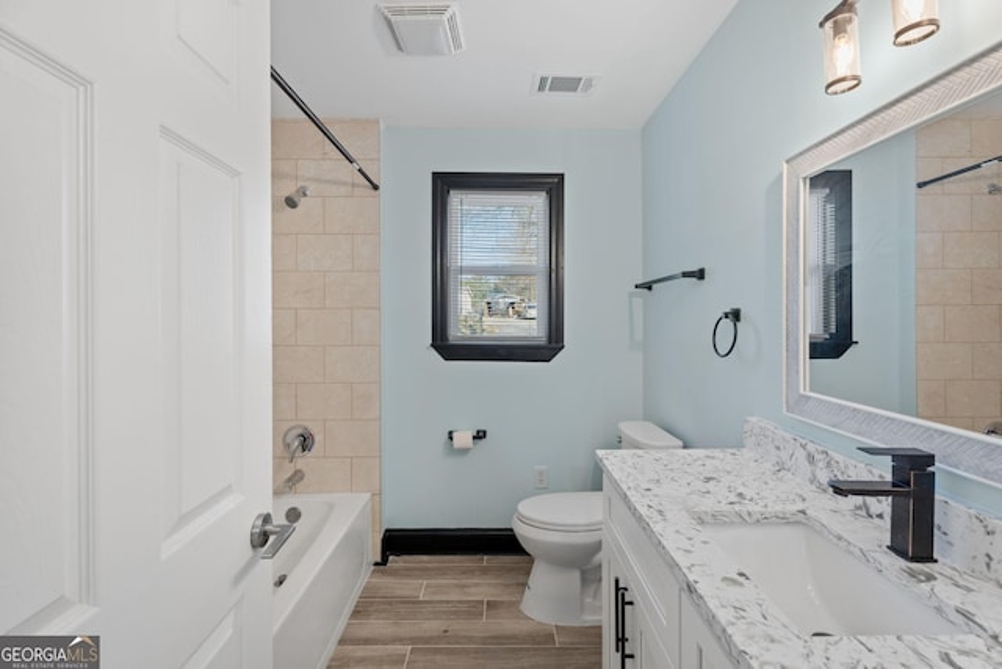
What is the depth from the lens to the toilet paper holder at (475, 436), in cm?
271.9
